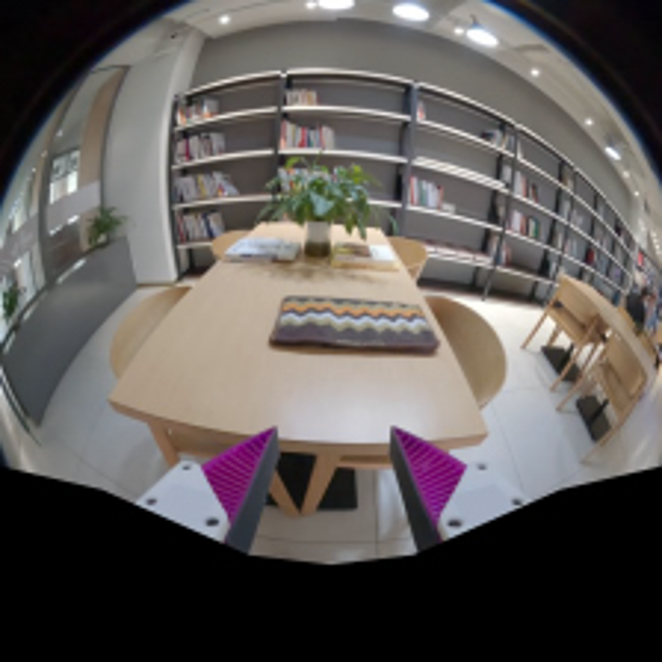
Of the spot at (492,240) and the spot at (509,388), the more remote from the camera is the spot at (492,240).
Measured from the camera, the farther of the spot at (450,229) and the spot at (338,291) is the spot at (450,229).
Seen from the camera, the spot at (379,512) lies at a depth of 0.8 m.
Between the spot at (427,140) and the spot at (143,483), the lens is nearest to the spot at (143,483).
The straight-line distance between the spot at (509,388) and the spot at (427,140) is 2.2 m.
